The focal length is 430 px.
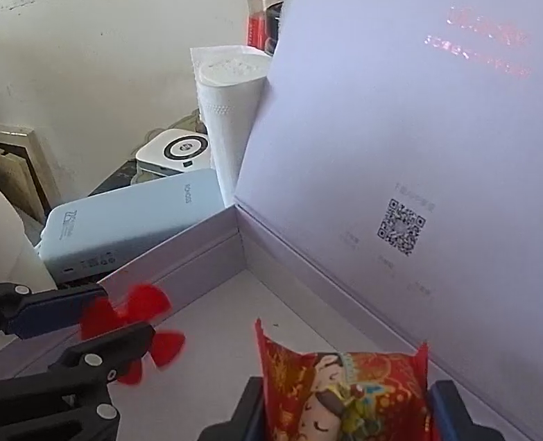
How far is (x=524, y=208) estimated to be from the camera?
0.13 meters

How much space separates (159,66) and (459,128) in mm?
441

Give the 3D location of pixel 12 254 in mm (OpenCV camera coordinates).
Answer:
(-152, 14, 215)

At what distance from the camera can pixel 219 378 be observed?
23.3 cm

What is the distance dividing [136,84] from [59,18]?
0.613ft

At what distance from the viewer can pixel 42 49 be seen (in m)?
0.59

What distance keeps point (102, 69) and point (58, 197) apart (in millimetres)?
398

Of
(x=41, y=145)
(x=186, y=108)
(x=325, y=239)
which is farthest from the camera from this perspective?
(x=41, y=145)

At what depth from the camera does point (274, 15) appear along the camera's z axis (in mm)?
253

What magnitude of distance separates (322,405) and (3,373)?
19.6cm

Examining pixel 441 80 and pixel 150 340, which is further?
pixel 150 340

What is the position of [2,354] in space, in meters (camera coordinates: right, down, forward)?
(-0.153, 0.066, 0.195)

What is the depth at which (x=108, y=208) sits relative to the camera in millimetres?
323

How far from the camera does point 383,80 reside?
0.17m

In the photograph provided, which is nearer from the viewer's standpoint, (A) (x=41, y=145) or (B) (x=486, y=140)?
(B) (x=486, y=140)

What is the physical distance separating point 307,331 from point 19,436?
0.18m

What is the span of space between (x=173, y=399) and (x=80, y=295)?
0.278ft

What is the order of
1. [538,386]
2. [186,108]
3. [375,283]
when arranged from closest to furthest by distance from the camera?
[538,386], [375,283], [186,108]

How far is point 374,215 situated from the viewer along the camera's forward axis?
0.18 metres

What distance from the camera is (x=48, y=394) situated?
11.6cm

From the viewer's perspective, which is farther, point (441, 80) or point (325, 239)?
point (325, 239)

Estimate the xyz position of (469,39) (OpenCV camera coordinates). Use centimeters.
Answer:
(7.2, -7.2, 14.1)

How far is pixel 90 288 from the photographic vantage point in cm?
19.2
